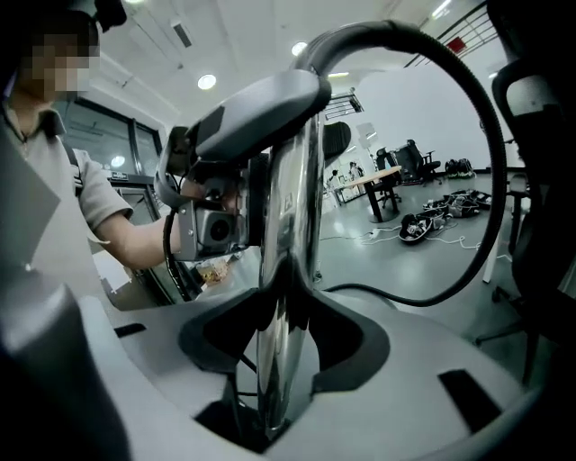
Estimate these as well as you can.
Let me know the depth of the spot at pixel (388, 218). roughly 195 centimetres
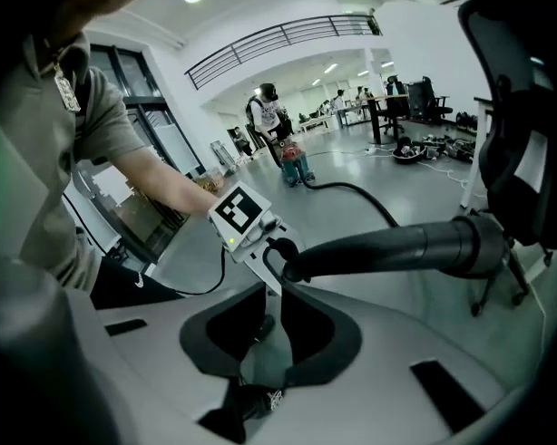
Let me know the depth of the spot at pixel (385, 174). roughly 119 centimetres
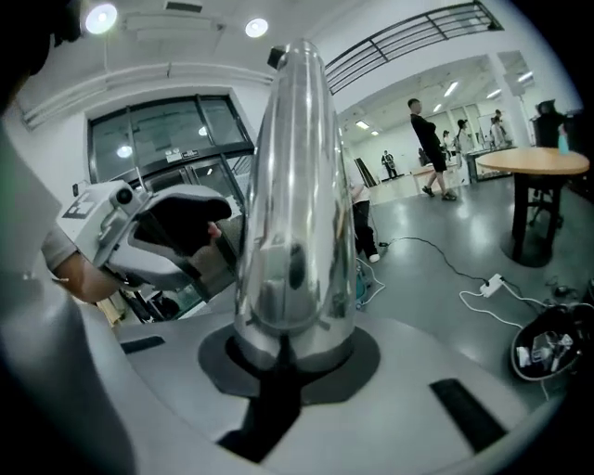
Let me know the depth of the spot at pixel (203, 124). roughly 251 centimetres
